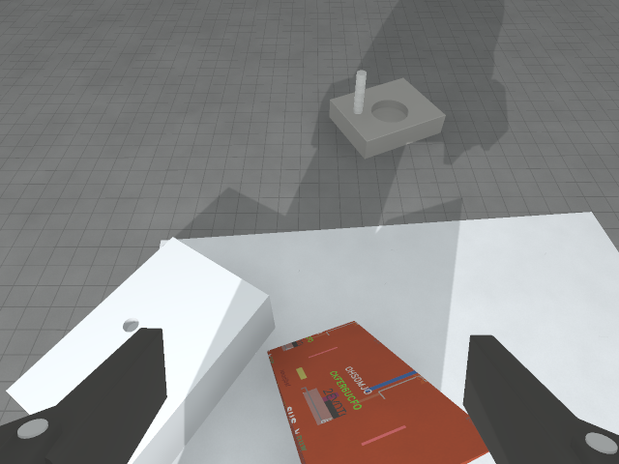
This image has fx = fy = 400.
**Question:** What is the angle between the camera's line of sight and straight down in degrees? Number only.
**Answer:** 38

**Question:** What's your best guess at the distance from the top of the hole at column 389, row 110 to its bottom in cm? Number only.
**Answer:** 0.8

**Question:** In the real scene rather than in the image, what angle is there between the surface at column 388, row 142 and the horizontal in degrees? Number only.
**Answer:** 90

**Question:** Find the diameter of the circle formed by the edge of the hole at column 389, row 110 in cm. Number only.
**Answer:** 3.4

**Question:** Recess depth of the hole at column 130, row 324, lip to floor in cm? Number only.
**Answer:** 0.6

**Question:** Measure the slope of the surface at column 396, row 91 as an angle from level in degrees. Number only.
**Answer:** 0

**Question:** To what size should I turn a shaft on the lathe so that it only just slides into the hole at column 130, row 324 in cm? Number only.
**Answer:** 0.8

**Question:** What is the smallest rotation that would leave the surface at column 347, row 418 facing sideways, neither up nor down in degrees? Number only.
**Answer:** 43

